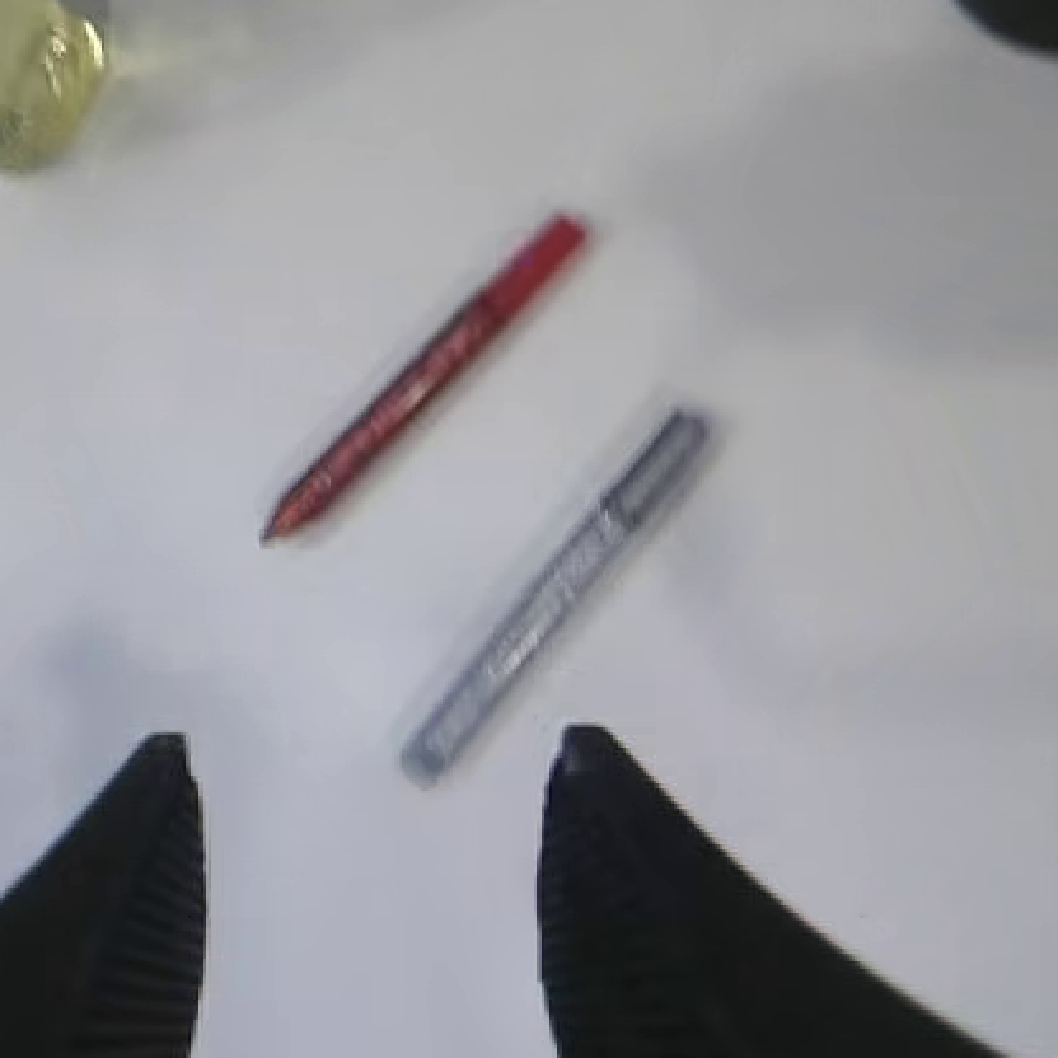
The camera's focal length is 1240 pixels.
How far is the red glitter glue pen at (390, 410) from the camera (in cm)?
36.2
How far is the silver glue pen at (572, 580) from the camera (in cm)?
34.8
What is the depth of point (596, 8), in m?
0.363
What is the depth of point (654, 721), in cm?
34.2
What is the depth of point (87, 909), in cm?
8.6
